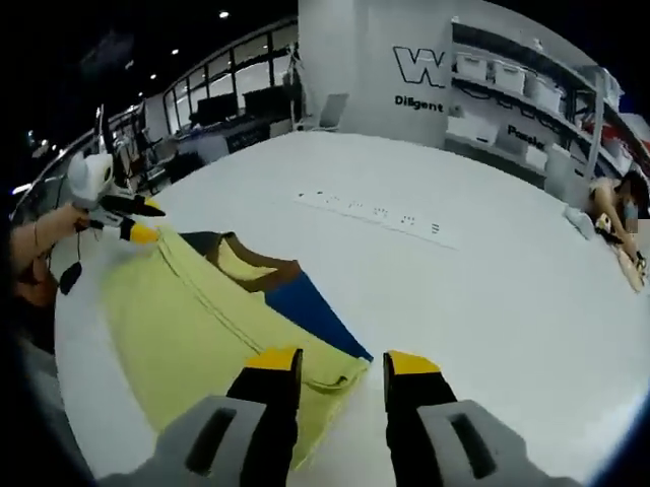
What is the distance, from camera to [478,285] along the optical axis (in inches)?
8.27

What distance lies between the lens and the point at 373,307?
19.6 cm

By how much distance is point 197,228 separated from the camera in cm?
30.1

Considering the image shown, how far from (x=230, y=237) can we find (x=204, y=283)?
3.38 inches

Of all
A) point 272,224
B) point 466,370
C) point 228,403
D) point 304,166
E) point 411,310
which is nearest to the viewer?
point 228,403

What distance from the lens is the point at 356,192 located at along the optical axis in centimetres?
37.9

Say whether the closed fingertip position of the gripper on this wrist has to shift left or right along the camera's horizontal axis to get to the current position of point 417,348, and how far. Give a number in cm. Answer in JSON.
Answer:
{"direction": "right", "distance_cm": 6.1}

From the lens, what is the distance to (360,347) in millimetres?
160

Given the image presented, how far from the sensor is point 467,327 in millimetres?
172

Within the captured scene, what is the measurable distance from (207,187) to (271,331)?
43.0cm

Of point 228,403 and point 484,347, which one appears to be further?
point 484,347

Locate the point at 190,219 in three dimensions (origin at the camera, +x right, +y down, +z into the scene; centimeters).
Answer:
(-26.2, -5.8, 32.5)

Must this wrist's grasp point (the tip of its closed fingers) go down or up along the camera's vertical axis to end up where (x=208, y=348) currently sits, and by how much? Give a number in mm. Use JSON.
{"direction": "down", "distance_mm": 29}

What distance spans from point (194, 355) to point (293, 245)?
0.174 m

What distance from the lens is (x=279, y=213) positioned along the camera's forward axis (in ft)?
1.067

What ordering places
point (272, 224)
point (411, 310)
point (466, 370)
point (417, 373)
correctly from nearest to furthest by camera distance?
1. point (417, 373)
2. point (466, 370)
3. point (411, 310)
4. point (272, 224)

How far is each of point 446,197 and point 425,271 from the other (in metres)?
0.229

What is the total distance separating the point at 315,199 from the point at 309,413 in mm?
316

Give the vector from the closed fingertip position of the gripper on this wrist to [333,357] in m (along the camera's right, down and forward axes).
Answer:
(-0.011, 0.026, 0.022)

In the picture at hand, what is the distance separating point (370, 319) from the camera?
0.614ft

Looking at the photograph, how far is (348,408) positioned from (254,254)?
0.647ft

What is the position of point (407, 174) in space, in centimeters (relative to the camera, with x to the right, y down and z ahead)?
(17.4, -18.2, 46.3)

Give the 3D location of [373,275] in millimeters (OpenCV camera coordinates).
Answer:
(42, 26, 227)

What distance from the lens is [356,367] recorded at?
0.464 ft

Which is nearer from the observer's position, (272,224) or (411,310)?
(411,310)

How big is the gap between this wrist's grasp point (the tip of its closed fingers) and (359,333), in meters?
0.052

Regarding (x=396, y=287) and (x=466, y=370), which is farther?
(x=396, y=287)
